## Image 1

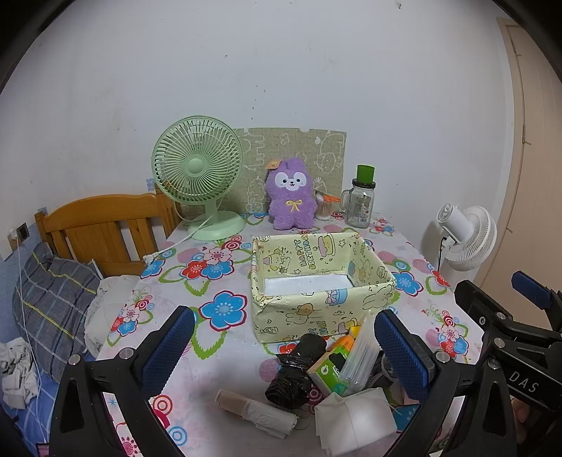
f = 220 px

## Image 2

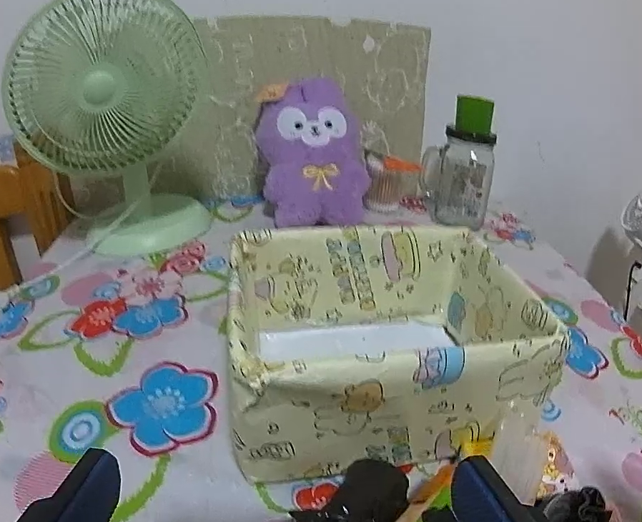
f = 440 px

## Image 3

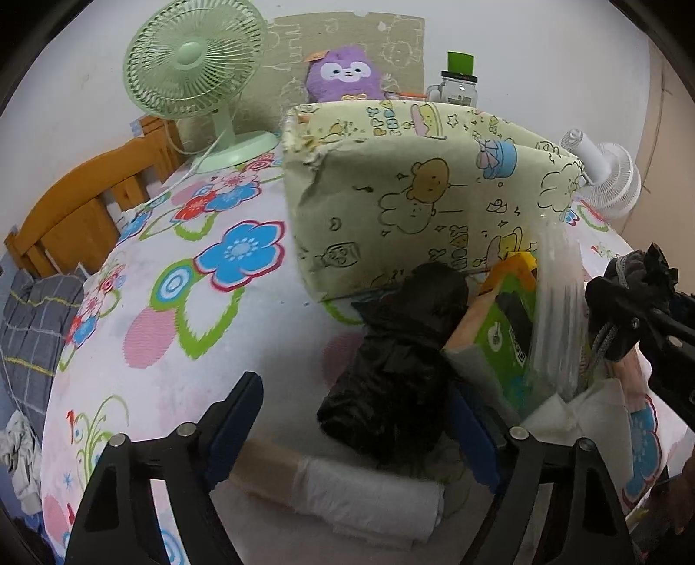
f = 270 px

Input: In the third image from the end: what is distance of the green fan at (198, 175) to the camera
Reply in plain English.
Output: 0.433 m.
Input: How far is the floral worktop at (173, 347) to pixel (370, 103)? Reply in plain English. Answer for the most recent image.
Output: Straight line: 0.261 m.
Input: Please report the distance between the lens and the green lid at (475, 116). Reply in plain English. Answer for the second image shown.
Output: About 0.542 m from the camera.
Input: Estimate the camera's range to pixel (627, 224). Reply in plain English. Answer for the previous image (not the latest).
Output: Roughly 0.676 m.
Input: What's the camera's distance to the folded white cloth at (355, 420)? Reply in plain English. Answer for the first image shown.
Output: Close to 0.169 m.
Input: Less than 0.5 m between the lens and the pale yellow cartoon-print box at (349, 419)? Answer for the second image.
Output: Yes.
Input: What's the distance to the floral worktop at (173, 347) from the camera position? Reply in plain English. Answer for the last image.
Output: That's 0.152 m.
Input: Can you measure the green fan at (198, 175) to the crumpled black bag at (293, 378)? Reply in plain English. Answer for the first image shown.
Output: approx 0.426 m
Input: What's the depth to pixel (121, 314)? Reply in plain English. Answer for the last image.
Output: Somewhere near 0.172 m.
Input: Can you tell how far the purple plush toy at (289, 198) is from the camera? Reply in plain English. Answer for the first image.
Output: Maybe 0.591 m.
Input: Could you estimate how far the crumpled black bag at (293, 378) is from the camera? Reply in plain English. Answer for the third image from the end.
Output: Roughly 0.218 m from the viewpoint.
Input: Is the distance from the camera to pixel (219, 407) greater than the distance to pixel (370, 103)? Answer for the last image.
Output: No.
